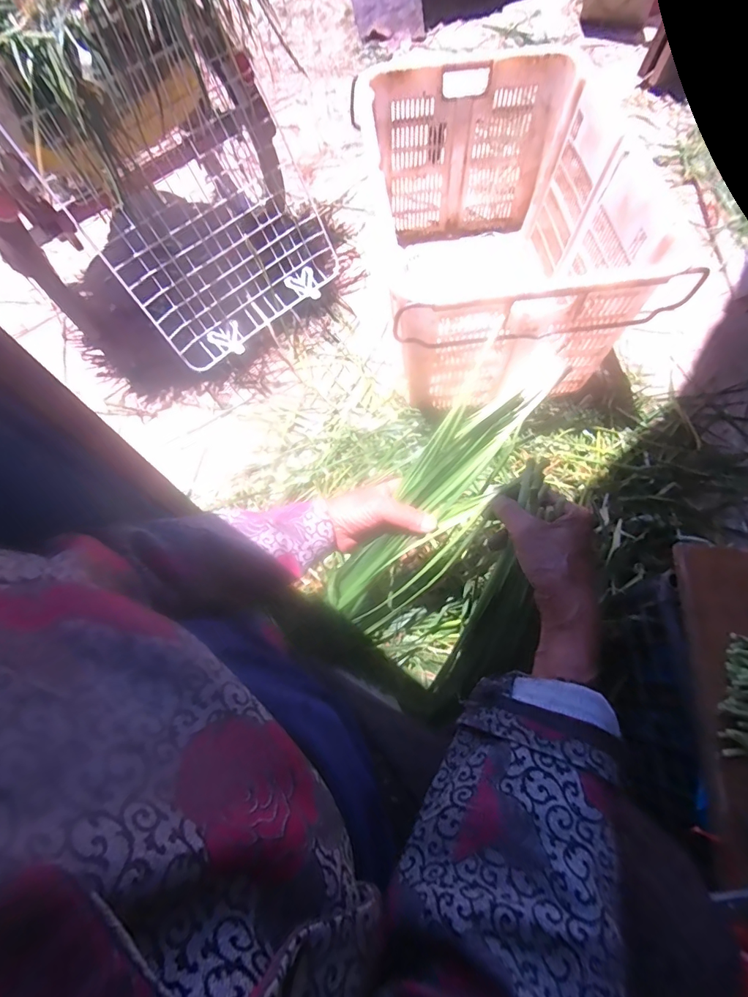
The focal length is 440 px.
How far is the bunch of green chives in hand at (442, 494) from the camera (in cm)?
44.2
